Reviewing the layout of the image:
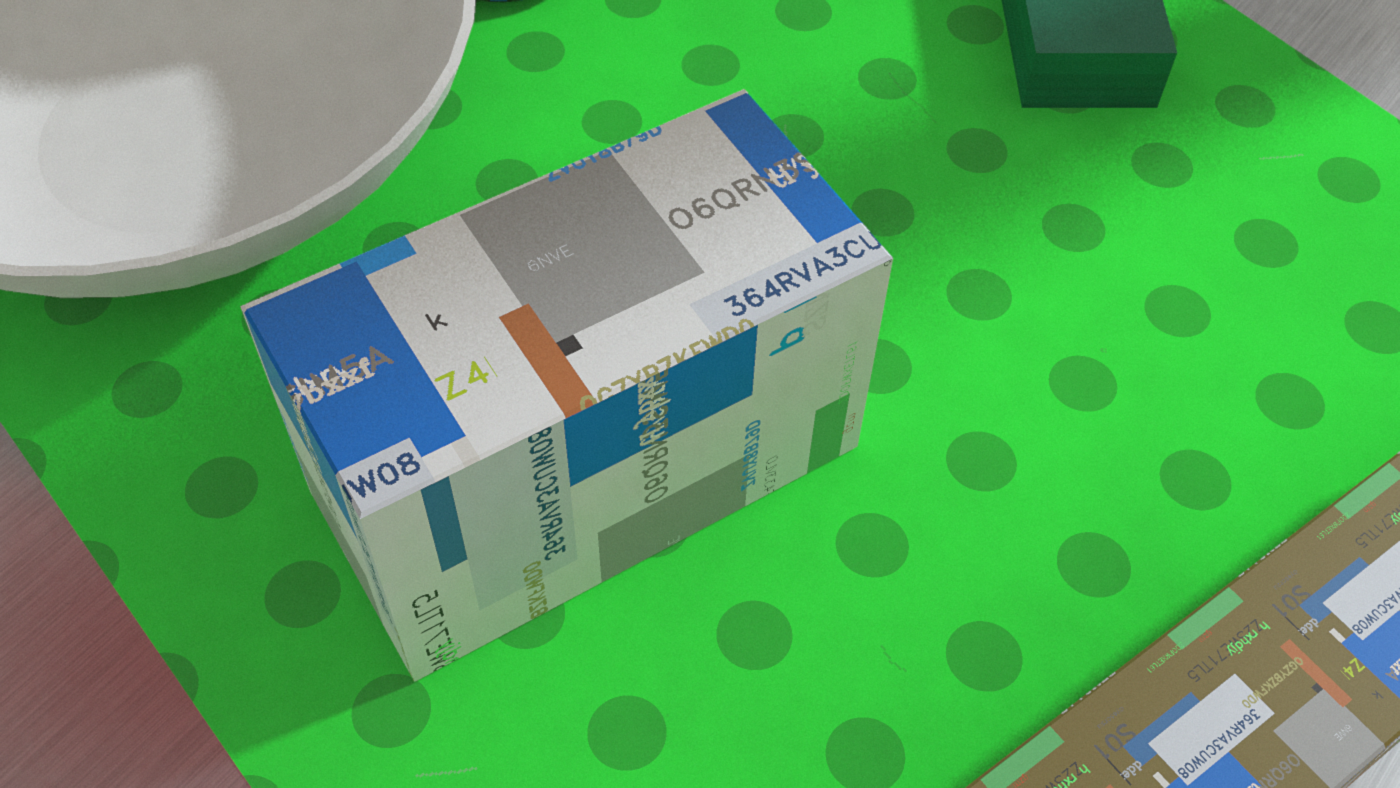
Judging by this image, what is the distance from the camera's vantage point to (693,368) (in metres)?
0.322

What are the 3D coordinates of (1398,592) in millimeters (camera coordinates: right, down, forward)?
(152, 43, 335)

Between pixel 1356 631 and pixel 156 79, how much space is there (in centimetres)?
36.4

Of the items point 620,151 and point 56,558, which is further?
point 56,558

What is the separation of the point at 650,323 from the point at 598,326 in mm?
11

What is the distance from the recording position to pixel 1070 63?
0.453 meters

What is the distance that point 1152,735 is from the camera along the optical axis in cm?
31.5

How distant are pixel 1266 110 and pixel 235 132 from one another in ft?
1.019

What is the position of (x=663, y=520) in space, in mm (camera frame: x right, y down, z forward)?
(-9, 30, 367)

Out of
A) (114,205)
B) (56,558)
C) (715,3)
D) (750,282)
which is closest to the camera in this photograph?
(750,282)

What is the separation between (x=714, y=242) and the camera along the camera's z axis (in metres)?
0.335

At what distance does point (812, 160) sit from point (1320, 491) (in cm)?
16.9

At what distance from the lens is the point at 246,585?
1.222 ft

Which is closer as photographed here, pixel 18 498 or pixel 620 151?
pixel 620 151

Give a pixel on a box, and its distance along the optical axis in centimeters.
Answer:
(576,372), 31.5 centimeters

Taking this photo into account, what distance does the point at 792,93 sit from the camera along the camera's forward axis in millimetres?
470

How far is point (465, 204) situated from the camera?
1.452 feet

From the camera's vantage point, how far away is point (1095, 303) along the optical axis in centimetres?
42.6
